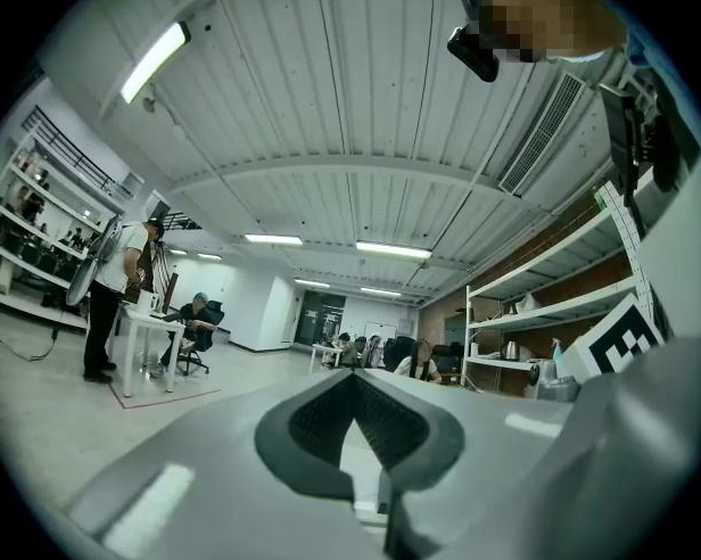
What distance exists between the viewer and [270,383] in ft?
7.985

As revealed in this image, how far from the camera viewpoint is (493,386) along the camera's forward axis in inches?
68.17

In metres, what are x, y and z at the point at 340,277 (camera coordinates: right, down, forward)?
(-0.311, -0.092, 5.494)

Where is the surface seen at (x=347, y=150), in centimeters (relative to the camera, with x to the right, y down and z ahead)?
(-3.3, -137.9, 158.3)

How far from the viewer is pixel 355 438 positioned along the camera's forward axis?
1.384 metres

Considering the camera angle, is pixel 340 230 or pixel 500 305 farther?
pixel 340 230

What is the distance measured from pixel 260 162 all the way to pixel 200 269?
523.4cm

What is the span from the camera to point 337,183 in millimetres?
2075

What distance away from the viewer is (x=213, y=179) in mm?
1865

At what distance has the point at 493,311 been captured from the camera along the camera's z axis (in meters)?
2.207

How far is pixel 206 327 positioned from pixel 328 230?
253.6 centimetres

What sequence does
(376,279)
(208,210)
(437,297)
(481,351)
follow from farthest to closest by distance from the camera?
(376,279) → (437,297) → (208,210) → (481,351)

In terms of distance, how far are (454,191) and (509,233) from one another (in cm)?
129.2

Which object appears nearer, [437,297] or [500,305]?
[500,305]

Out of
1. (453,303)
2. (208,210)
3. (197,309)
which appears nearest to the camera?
(197,309)

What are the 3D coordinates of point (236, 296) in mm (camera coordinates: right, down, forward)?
(-3465, 487, 4630)

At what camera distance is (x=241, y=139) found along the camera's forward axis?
150.2 cm

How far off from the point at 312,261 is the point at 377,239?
226.0cm

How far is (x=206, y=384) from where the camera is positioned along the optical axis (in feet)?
5.297

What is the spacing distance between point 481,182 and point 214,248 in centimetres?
654.5

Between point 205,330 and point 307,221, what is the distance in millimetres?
2422

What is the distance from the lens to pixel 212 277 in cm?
477.9

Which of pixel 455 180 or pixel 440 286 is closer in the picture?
pixel 455 180
